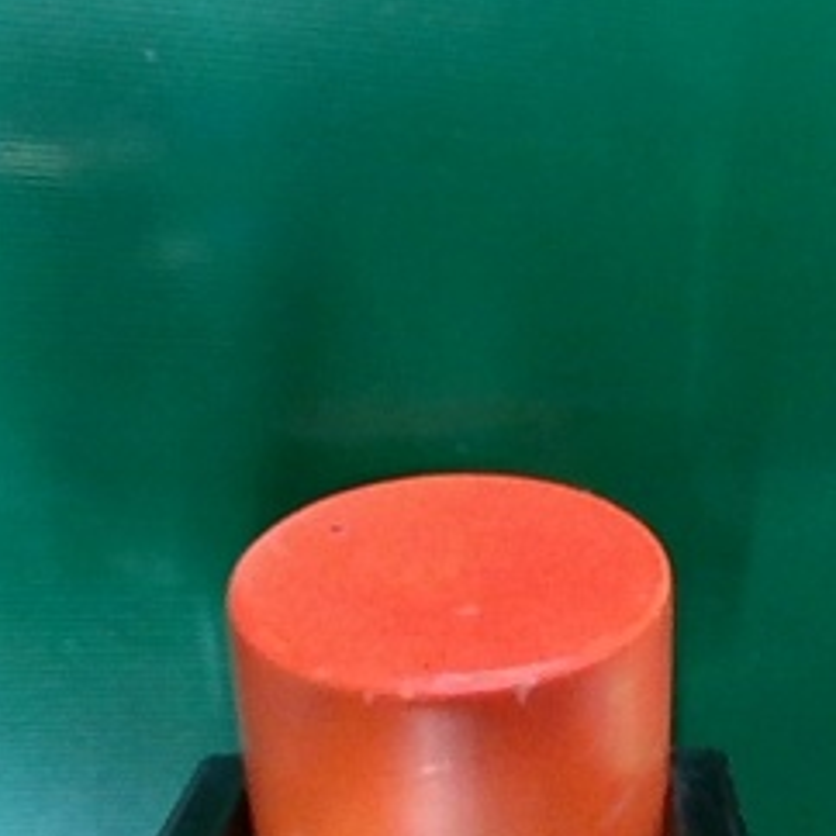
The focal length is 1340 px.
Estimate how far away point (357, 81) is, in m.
0.157
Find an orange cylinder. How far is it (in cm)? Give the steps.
Position in the image: (450, 640)
Endpoints: (253, 803), (665, 803)
Span in the image = 665 − 253 = 412 px
Real span ≈ 4.1 cm
Depth = focal length × real span / span in the image = 1340 × 4.1 / 412 = 13.3 cm
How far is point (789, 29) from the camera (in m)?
0.163
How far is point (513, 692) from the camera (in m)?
0.121
